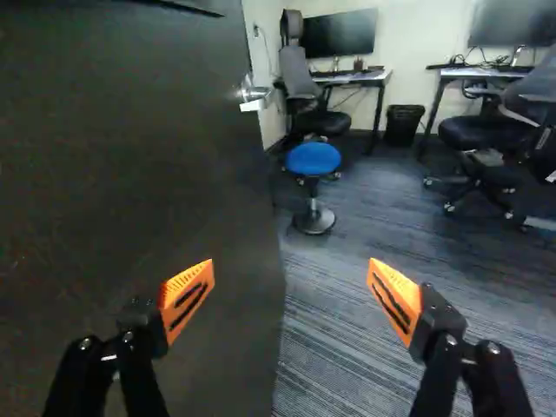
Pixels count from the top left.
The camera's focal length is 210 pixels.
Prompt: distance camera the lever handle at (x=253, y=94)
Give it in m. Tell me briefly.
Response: 0.47 m from the camera.

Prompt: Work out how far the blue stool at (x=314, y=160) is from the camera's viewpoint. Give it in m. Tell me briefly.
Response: 1.18 m, roughly.

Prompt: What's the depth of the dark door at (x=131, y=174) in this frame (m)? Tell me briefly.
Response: 0.20 m from the camera.

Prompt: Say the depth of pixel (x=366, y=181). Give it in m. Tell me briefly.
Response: 1.91 m, roughly.

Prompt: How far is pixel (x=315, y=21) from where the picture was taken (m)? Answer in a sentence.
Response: Its depth is about 2.10 m.

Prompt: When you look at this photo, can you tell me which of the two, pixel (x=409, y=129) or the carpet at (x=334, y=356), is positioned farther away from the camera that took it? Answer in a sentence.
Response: Pixel (x=409, y=129) is deeper.

